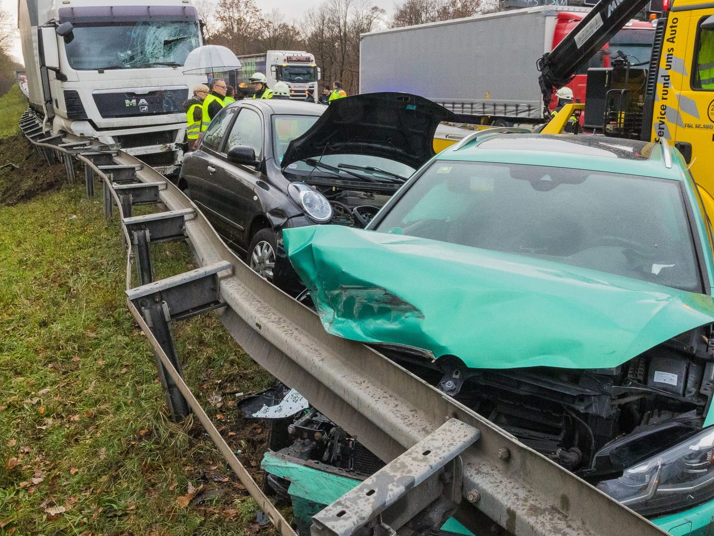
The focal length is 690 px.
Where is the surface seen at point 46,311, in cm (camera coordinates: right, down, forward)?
(-261, 37, 591)

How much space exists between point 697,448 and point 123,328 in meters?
4.32

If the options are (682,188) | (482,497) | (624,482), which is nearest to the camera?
(482,497)

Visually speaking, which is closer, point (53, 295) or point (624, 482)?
point (624, 482)

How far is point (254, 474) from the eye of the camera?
3423mm

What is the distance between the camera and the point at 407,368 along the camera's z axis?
2.72 meters

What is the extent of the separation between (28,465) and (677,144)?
19.1 ft

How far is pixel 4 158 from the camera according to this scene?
710 inches

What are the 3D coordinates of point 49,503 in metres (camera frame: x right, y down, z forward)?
(-1.44, 1.10, 3.28)

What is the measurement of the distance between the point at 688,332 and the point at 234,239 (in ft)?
14.7

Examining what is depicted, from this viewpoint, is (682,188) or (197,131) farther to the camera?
(197,131)

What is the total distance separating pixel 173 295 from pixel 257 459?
97 centimetres

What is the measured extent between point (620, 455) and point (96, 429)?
2915mm

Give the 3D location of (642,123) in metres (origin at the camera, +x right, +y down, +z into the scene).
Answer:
(2.90, -1.46, 6.82)

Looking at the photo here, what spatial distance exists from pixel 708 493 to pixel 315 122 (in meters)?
4.40

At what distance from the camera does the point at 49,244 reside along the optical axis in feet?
27.1

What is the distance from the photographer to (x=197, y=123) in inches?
398

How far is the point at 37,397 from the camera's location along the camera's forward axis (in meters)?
4.43

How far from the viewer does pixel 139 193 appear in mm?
6033

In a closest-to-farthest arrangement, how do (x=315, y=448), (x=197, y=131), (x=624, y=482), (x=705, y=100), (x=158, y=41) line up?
(x=624, y=482) < (x=315, y=448) < (x=705, y=100) < (x=197, y=131) < (x=158, y=41)

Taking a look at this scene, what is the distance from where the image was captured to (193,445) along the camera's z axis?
3620mm

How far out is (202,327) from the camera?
5.38 metres

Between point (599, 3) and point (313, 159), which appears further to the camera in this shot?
point (599, 3)
